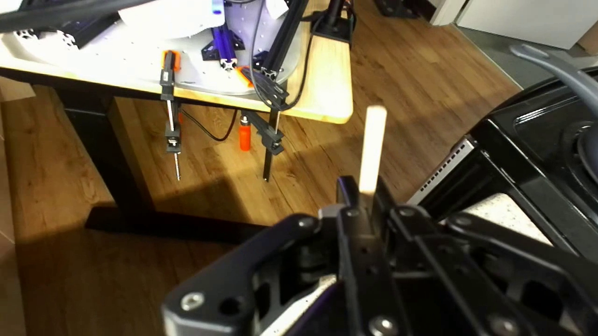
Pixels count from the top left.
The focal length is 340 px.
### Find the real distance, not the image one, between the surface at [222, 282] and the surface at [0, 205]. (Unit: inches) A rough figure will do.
49 in

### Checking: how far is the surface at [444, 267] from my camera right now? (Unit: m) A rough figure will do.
0.09 m

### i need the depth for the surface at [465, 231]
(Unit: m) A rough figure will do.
0.12 m

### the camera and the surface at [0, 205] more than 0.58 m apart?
yes

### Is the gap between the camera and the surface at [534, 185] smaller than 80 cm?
yes

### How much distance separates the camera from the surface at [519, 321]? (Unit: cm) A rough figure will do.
7 cm

